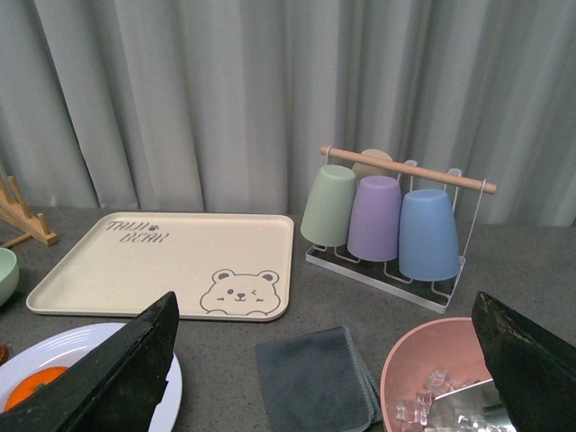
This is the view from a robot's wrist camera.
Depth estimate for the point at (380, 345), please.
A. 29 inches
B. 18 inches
B. 18 inches
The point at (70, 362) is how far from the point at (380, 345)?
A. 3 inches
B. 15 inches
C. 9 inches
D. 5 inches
B. 15 inches
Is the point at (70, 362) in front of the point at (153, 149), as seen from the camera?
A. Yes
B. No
A. Yes
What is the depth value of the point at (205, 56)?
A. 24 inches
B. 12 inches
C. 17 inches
A. 24 inches
